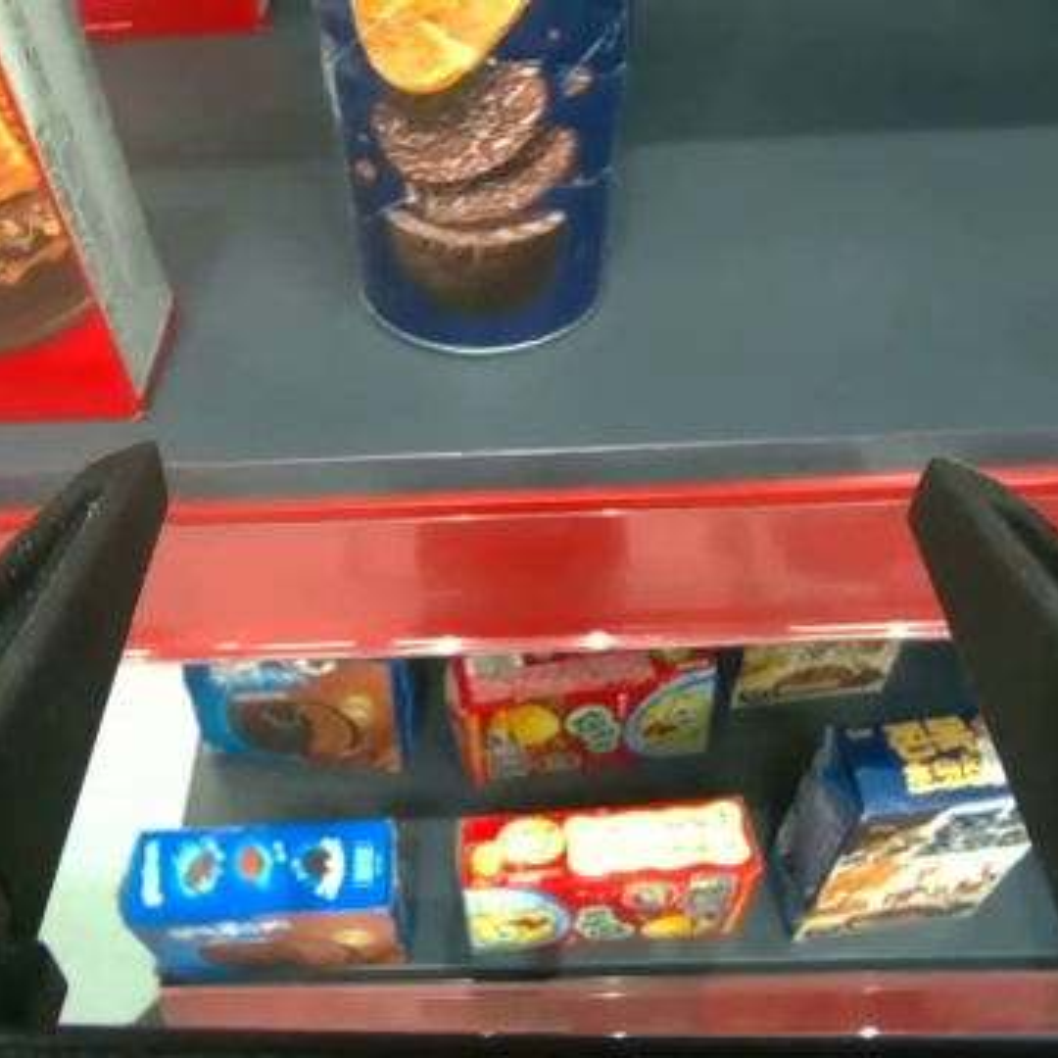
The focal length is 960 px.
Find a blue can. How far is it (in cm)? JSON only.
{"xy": [477, 83], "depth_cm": 19.8}
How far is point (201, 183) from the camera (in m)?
0.305
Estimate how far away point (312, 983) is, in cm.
51.4
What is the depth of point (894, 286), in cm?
25.5
